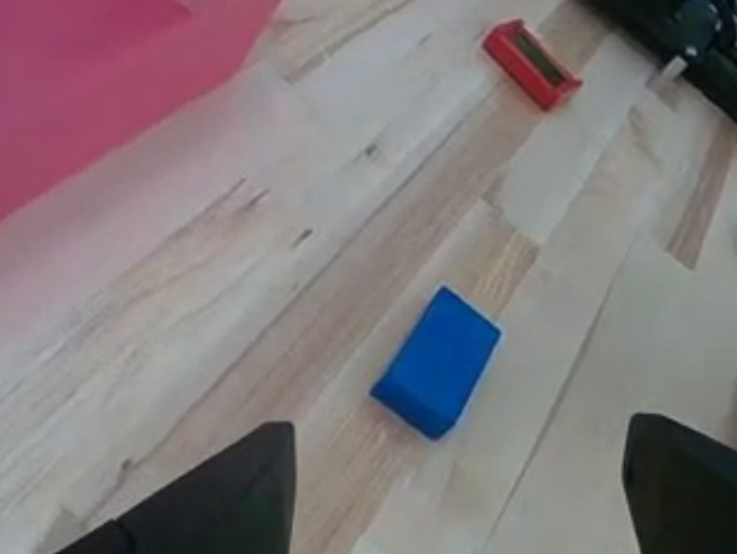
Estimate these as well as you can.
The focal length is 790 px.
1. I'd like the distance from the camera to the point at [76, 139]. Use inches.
Maybe 11.9 inches.
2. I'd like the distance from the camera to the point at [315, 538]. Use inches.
Maybe 11.0 inches.
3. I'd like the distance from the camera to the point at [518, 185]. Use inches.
Maybe 17.9 inches.
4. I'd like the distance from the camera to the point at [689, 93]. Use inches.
Maybe 24.8 inches.
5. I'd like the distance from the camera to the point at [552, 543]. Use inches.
Maybe 12.7 inches.
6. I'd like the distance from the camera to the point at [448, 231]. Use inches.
Maybe 15.9 inches.
